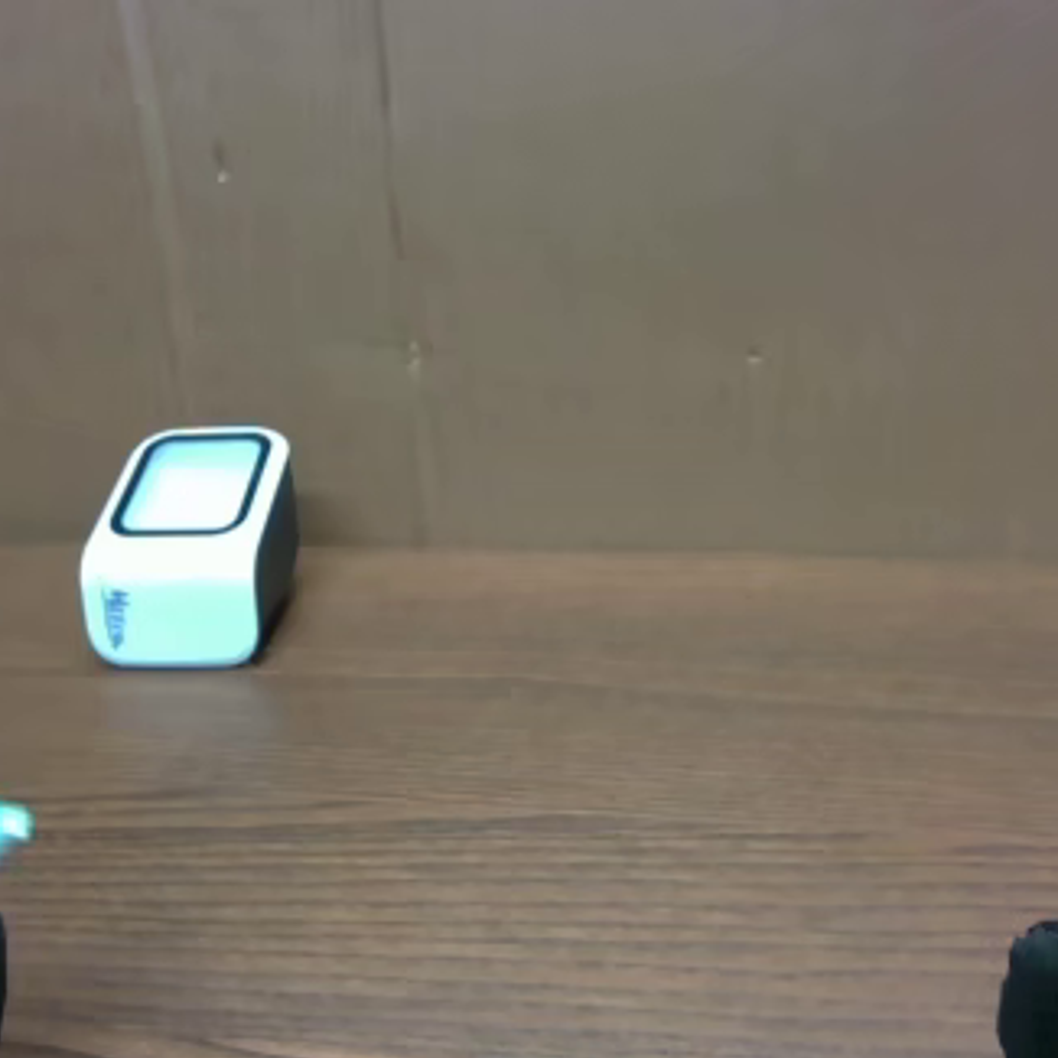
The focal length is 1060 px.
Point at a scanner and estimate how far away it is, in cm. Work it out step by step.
Position in the image: (190, 542)
Endpoints: (86, 548), (297, 548)
Size in pixels = 297 - 86 = 211 px
Actual size ~ 10.8 cm
Distance = focal length * actual size / size in pixels = 1060 * 10.8 / 211 = 54.3 cm
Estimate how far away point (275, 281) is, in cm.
60.4
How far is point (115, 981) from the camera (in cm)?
34.2
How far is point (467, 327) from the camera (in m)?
0.592
